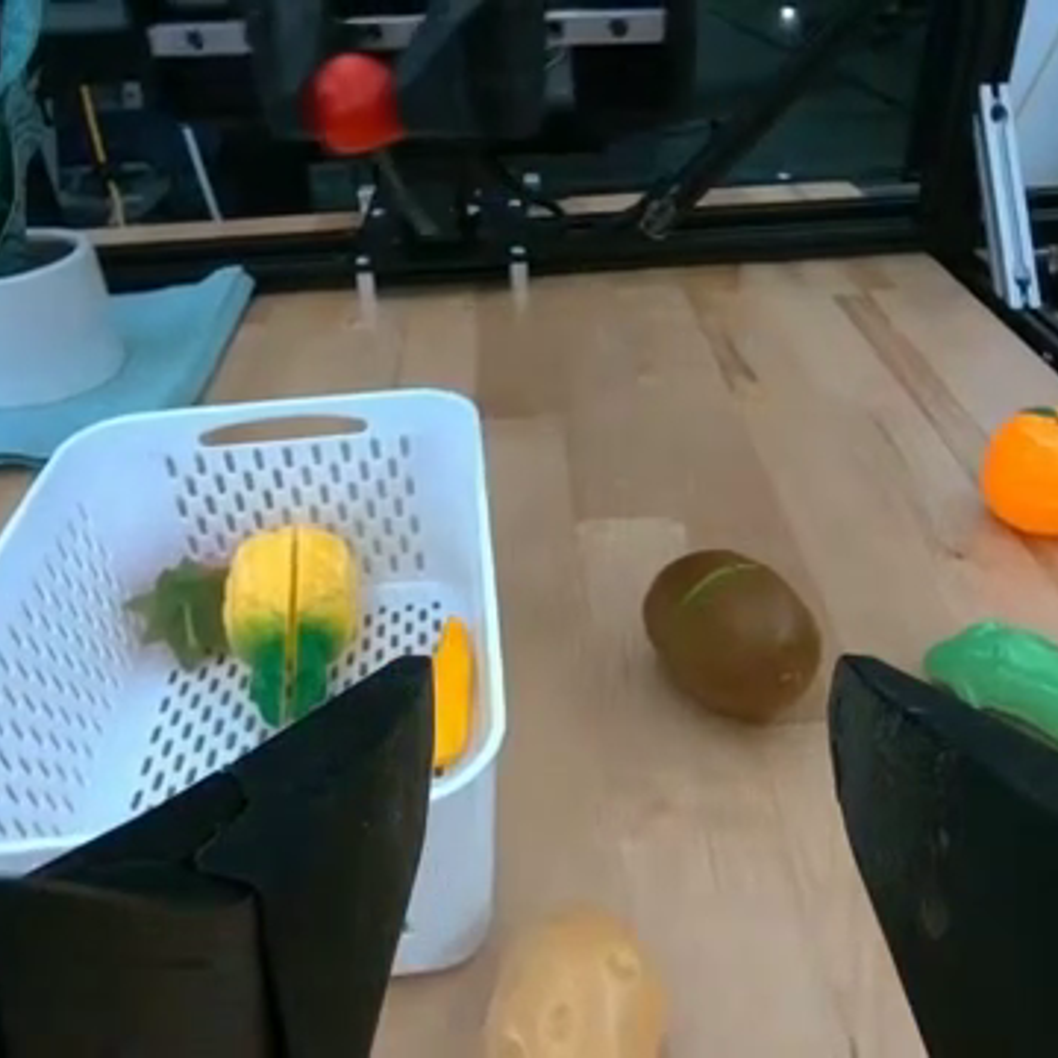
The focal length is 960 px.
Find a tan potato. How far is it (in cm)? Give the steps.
Position in the image: (580, 1000)
Opposite edges: (498, 983), (659, 983)
Size in the image = 659 - 498 = 161 px
Actual size ~ 3.8 cm
Depth = focal length * actual size / size in the image = 960 * 3.8 / 161 = 22.7 cm
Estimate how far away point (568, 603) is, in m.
0.382
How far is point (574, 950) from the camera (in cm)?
22.6
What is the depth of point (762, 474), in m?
0.454
